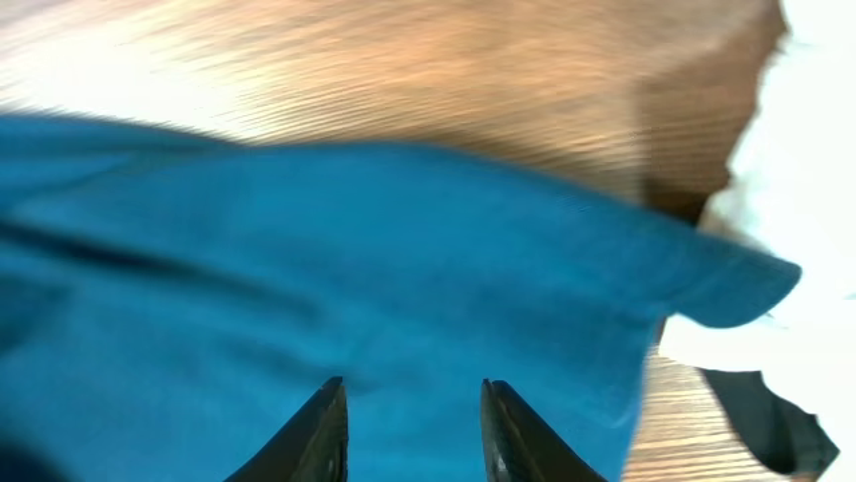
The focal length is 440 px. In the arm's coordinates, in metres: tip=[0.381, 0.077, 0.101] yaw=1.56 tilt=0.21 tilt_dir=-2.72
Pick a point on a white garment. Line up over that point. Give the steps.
White garment: pixel (783, 208)
Going straight down, the gripper lands at: (445, 262)
Offset right in the picture ≈ 0.133 m
Offset up in the picture ≈ 0.029 m
Picture right, in the arm's axes = (cos(yaw), sin(yaw)) = (cos(1.56), sin(1.56)) = (0.011, 1.000)
Picture up, in the arm's axes = (-sin(yaw), cos(yaw)) = (-1.000, 0.011)
Move = offset right × picture right + offset up × picture up = 0.133 × (0.011, 1.000) + 0.029 × (-1.000, 0.011) = (-0.028, 0.133) m
New position = tip + move = (0.381, 0.077) + (-0.028, 0.133) = (0.353, 0.210) m
Distance to move = √((-0.028)² + 0.133²) = 0.136 m
Lined up before moving (within 0.02 m)? 0.136 ≥ 0.02, so no
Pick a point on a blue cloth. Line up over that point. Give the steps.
Blue cloth: pixel (228, 272)
Going straight down, the gripper lands at: (445, 262)
Offset right in the picture ≈ -0.106 m
Offset up in the picture ≈ -0.010 m
Picture right, in the arm's axes = (cos(yaw), sin(yaw)) = (cos(1.56), sin(1.56)) = (0.011, 1.000)
Picture up, in the arm's axes = (-sin(yaw), cos(yaw)) = (-1.000, 0.011)
Move = offset right × picture right + offset up × picture up = -0.106 × (0.011, 1.000) + (-0.010) × (-1.000, 0.011) = (0.009, -0.106) m
New position = tip + move = (0.381, 0.077) + (0.009, -0.106) = (0.390, -0.029) m
Distance to move = √(0.009² + (-0.106)²) = 0.106 m
Lined up before moving (within 0.02 m)? 0.106 ≥ 0.02, so no
